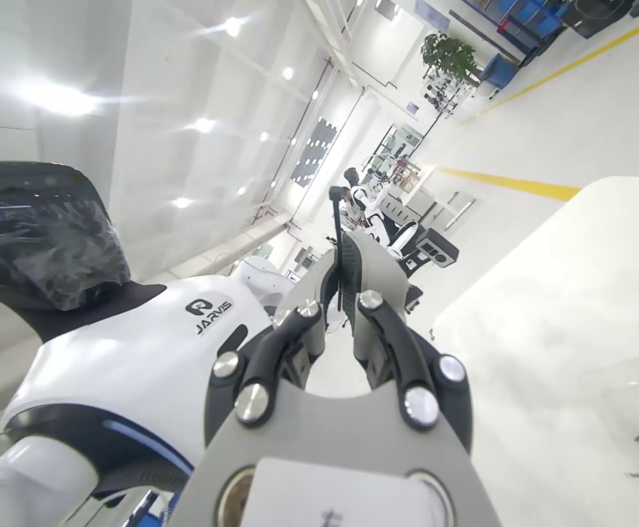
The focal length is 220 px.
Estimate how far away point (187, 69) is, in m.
3.823
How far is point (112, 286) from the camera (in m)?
0.363
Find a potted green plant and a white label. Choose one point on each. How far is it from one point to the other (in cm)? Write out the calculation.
Potted green plant: pixel (449, 55), depth ≈ 424.8 cm
White label: pixel (289, 493), depth ≈ 4.4 cm
Gap in the image plane ≈ 425.9 cm
Depth gap = 424.8 − 4.4 = 420.4 cm
Straight-line distance = √(gap in the image plane² + depth gap²) = √(425.9² + 420.4²) = 598.4 cm
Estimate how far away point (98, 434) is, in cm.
24.3
